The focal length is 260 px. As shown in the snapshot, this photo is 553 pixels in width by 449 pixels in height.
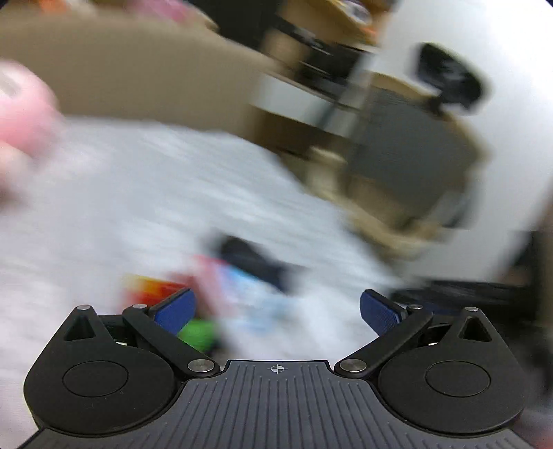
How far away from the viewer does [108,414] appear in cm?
3.6

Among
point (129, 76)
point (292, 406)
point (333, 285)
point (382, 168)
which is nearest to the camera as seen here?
point (292, 406)

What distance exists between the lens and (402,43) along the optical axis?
127.1 cm

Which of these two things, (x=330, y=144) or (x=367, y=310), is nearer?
(x=367, y=310)

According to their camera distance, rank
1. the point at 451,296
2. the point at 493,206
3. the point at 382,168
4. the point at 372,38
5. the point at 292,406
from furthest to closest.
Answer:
the point at 372,38, the point at 493,206, the point at 382,168, the point at 451,296, the point at 292,406

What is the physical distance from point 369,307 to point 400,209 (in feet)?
2.411

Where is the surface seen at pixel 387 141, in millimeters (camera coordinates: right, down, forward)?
(342, -269, 718)

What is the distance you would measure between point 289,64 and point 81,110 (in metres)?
1.268

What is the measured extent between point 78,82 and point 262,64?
0.622 m

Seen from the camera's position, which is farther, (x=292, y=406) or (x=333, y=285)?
(x=333, y=285)

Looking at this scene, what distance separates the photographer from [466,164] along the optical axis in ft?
2.017

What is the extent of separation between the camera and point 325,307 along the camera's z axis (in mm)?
375

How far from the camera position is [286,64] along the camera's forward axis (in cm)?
137.0

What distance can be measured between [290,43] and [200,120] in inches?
38.34

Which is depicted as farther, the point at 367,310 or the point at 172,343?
the point at 367,310

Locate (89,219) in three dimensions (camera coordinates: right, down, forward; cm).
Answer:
(-28.0, -1.4, 31.5)

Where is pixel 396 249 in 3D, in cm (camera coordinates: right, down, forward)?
(38.4, 6.8, 77.3)

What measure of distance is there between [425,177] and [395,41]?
1.331 m

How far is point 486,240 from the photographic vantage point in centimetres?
100.0

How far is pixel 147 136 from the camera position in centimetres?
61.4

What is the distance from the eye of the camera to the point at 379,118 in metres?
0.696

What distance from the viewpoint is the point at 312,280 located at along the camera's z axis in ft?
1.366

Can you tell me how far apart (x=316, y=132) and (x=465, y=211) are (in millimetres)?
570
